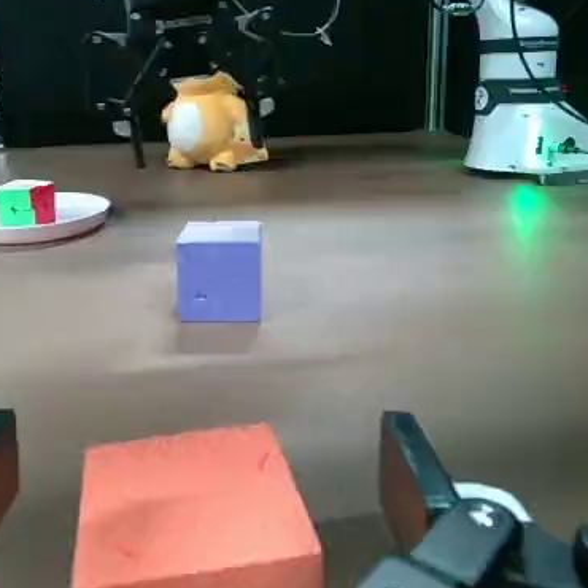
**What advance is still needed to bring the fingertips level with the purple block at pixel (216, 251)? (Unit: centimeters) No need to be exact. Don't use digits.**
twenty-eight centimetres

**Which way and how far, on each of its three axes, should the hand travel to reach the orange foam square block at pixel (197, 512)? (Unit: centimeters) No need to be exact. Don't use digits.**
zero centimetres to the left, then three centimetres down, then one centimetre forward

